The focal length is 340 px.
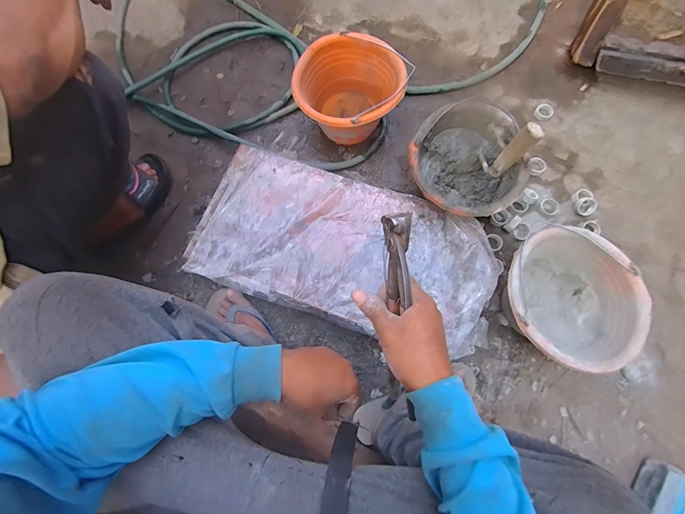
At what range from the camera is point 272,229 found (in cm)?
76.7

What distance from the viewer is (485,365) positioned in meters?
0.74

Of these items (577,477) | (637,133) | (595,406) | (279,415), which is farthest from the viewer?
(637,133)

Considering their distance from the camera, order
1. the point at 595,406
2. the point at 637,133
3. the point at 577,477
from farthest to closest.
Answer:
the point at 637,133
the point at 595,406
the point at 577,477

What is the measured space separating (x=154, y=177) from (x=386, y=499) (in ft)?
2.83

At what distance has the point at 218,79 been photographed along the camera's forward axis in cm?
95.4

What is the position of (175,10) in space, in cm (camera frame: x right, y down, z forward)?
(-50.8, -74.8, 101.7)

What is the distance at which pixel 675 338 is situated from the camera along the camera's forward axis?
2.467ft

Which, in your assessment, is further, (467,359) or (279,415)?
(467,359)

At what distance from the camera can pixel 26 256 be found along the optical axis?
528 mm

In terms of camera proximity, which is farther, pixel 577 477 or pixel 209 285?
pixel 209 285

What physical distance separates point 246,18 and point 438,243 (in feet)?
2.86

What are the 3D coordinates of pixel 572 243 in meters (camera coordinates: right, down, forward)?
(0.462, -0.028, 0.674)

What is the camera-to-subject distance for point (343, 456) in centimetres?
37.5

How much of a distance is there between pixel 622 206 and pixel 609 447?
1.828ft

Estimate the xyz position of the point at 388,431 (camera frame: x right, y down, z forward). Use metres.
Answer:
(0.085, 0.324, 0.623)

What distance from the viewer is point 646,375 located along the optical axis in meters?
0.73

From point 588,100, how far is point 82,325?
3.896 feet

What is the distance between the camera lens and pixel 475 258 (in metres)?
0.72

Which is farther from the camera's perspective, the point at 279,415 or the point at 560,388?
the point at 560,388

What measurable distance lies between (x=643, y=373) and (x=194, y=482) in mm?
898

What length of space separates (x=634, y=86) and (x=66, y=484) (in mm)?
1374

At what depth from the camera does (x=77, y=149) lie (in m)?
0.48
